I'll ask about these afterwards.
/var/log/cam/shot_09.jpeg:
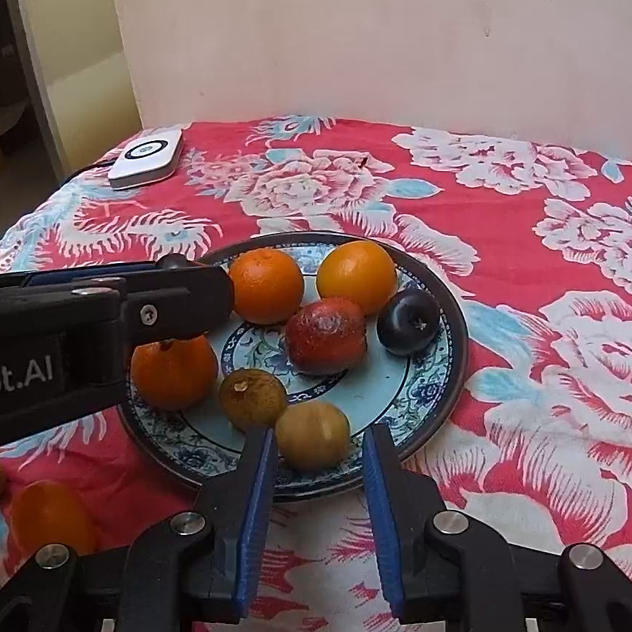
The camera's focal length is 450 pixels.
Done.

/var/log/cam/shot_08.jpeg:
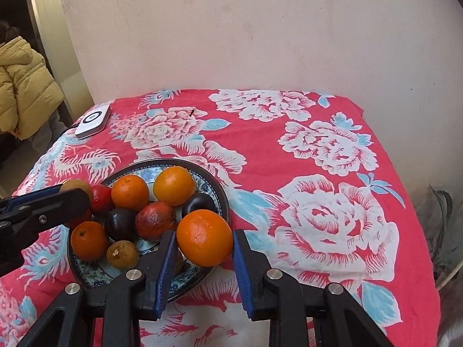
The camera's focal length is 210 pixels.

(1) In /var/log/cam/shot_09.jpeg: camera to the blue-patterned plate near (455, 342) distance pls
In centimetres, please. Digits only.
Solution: 17.4
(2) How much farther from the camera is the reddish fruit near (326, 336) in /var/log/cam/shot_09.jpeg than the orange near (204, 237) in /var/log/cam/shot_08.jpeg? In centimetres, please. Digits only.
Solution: 6.0
